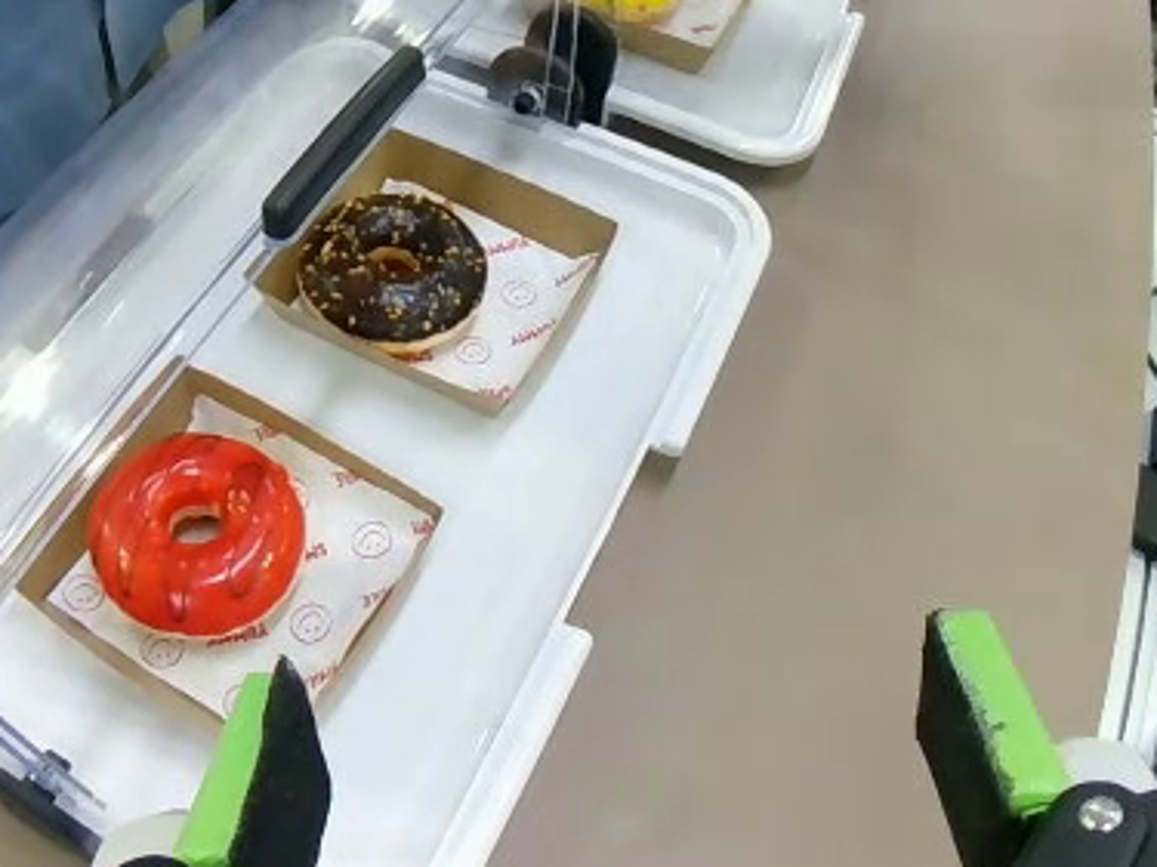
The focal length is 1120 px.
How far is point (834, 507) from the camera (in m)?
0.527
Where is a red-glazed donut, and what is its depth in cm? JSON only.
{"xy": [205, 590], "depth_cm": 42.5}
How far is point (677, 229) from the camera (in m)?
0.607
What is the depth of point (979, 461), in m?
0.551
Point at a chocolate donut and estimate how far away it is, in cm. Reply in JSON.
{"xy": [390, 266], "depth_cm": 54.2}
